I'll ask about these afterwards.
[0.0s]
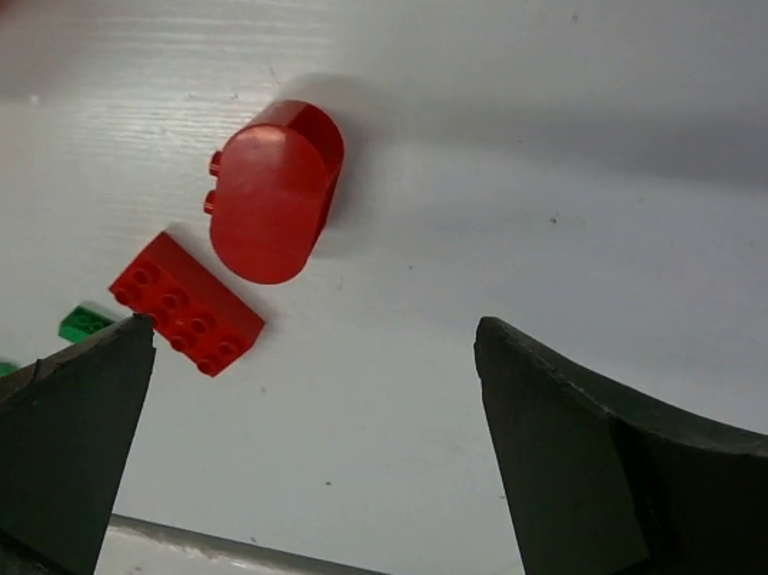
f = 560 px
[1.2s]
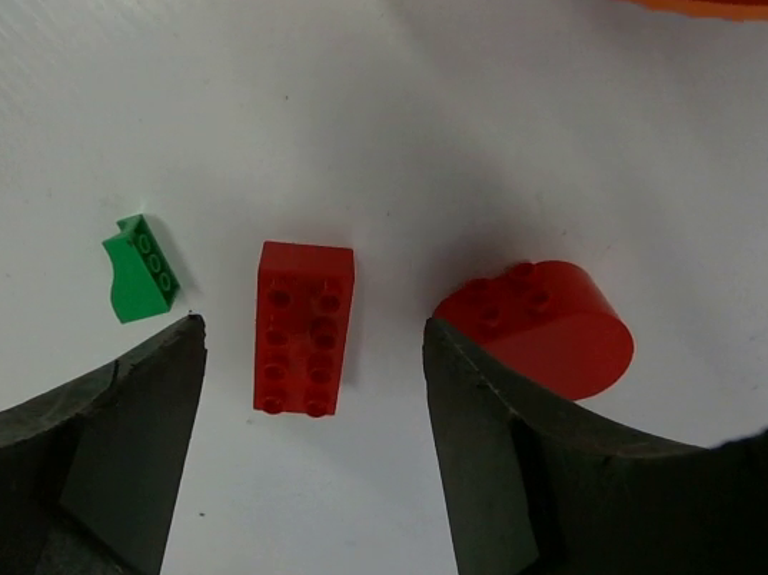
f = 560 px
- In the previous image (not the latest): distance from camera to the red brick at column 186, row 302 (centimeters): 24.5
